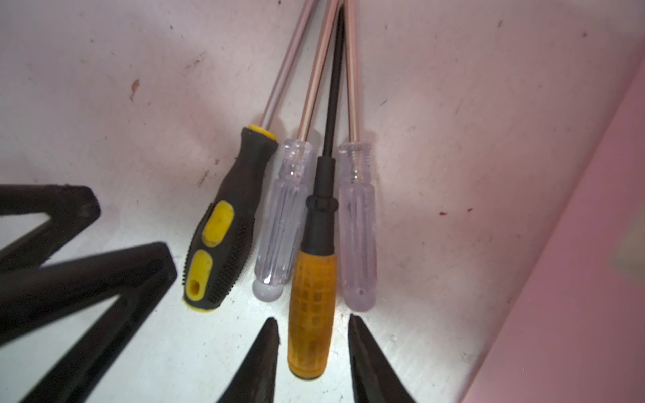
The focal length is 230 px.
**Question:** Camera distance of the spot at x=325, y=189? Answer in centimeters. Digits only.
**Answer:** 10.5

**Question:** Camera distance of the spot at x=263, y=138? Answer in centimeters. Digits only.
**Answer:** 9.9

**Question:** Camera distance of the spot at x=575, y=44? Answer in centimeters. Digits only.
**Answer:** 9.9

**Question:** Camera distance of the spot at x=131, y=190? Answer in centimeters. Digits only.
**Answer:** 12.4

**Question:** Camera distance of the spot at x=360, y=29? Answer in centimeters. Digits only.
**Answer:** 10.6

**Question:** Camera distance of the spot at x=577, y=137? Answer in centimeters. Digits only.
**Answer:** 10.2

